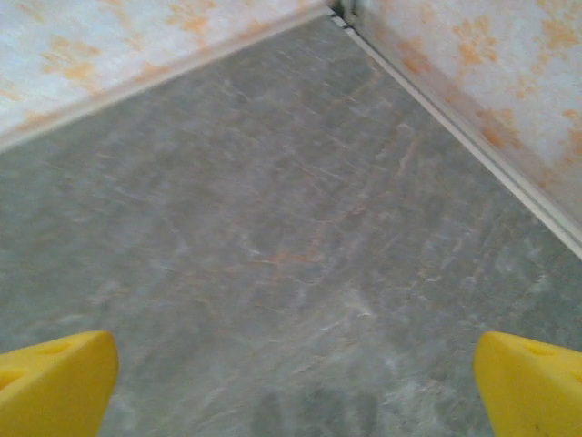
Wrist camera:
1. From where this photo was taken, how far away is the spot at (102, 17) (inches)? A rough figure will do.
around 14 in
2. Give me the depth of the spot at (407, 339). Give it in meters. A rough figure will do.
around 0.26 m
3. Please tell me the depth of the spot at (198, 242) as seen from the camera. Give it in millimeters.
around 307 mm
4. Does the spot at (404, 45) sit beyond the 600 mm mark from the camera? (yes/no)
no
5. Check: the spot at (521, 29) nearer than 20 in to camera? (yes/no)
yes
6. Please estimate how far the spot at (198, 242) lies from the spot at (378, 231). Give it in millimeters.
around 154 mm
